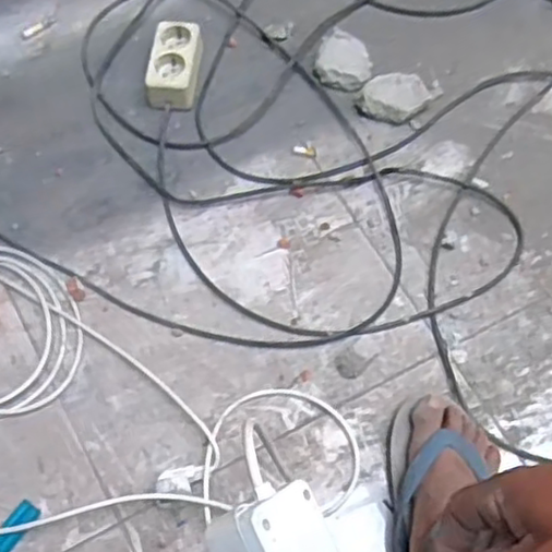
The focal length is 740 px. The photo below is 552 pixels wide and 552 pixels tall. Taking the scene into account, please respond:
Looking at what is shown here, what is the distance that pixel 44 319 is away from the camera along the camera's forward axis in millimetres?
827

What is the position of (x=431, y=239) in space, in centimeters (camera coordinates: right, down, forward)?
(18.0, -3.9, 88.6)

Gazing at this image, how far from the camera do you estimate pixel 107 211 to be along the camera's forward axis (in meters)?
0.903

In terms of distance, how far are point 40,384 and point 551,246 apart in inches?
23.74

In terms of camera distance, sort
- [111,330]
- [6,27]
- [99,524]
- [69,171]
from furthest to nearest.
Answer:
[6,27] > [69,171] > [111,330] > [99,524]

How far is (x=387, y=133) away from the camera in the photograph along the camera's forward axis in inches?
37.60

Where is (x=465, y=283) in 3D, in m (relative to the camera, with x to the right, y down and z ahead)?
(0.214, 0.011, 0.859)

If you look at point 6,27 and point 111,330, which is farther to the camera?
point 6,27

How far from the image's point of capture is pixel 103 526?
2.362ft

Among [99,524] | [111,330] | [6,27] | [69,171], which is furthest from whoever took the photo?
[6,27]

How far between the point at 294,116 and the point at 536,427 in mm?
474

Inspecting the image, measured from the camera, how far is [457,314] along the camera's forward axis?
839 mm

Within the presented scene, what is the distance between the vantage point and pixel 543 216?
902 mm

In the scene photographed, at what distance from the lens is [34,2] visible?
1.053 m

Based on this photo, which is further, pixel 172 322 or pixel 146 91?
pixel 146 91

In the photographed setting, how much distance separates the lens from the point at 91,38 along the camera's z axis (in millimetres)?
1021

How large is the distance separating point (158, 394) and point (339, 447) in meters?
0.202

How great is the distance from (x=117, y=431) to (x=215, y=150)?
1.220 ft

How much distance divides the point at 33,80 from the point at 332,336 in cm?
52.0

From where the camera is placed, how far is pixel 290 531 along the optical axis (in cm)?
35.2

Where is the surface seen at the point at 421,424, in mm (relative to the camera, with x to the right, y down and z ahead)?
(150, 154, 754)

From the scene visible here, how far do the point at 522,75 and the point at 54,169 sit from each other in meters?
0.599

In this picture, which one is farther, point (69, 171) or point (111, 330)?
point (69, 171)
